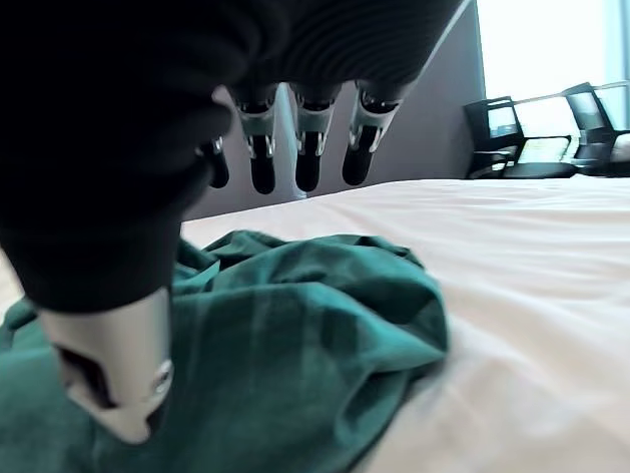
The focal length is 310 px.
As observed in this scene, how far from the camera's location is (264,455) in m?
0.094

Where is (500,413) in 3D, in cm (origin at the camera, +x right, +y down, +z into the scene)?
(6.4, 6.1, 10.7)

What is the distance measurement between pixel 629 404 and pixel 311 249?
141 mm

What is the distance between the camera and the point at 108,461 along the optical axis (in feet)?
0.298

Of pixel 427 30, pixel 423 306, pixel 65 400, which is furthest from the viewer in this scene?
pixel 423 306

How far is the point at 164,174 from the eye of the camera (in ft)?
0.175

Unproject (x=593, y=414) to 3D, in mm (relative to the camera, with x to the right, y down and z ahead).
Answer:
(91, 58, 101)

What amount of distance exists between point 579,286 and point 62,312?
23.6 centimetres

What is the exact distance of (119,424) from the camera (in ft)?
0.231

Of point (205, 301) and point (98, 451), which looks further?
point (205, 301)

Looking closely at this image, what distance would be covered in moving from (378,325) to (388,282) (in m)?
0.026

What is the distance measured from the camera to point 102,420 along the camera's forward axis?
0.229 ft

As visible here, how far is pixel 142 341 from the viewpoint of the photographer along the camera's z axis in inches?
2.52

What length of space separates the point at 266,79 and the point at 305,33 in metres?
0.019

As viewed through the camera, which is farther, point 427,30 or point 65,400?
point 65,400

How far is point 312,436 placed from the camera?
0.099 metres

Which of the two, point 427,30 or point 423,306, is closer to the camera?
point 427,30

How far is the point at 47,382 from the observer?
0.112 metres

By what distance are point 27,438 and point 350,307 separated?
124mm

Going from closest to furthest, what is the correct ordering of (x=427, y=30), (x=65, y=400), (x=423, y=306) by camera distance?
(x=427, y=30)
(x=65, y=400)
(x=423, y=306)

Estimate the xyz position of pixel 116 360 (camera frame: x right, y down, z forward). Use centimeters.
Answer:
(-4.1, 2.5, 6.2)

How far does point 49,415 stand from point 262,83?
0.133 m

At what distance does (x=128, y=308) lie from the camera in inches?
2.33
